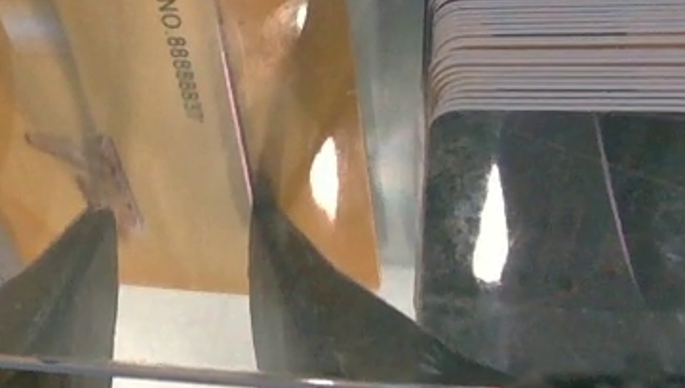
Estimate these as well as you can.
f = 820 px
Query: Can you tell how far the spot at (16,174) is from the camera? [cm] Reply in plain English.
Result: Around 14 centimeters.
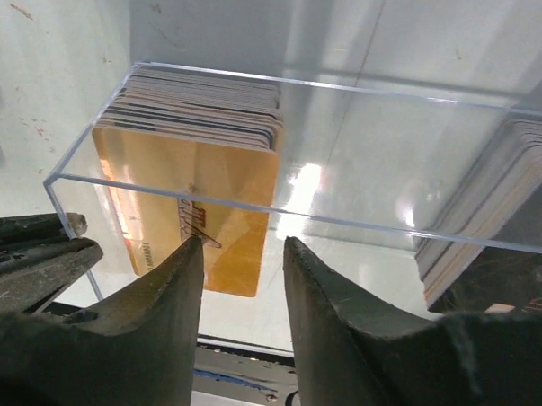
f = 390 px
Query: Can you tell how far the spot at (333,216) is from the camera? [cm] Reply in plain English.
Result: Around 19 centimeters.
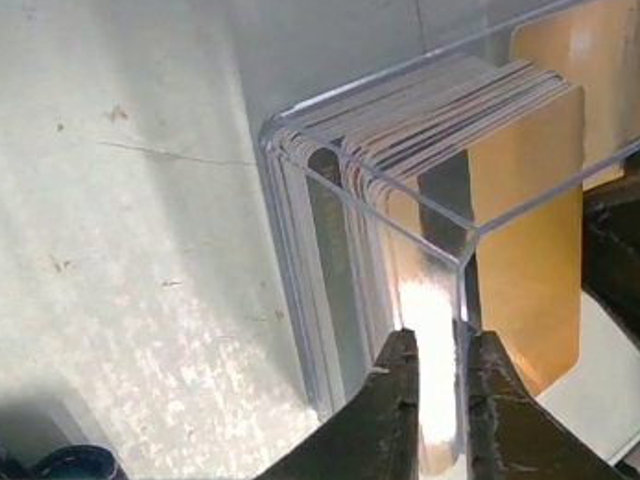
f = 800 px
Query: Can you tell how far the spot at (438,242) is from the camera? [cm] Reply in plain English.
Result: Around 15 centimeters.
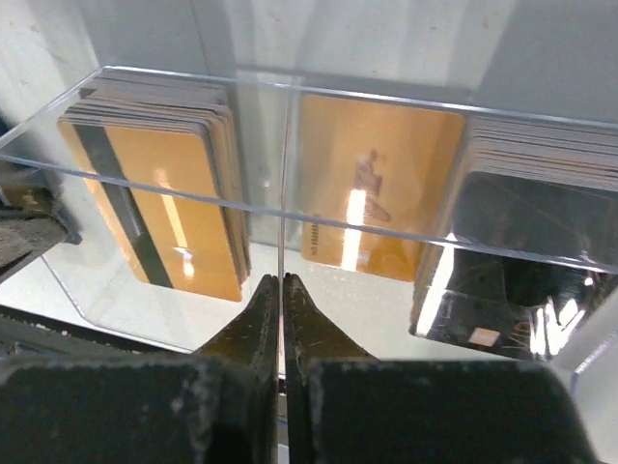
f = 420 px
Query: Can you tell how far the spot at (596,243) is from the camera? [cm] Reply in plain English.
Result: Around 12 centimeters.
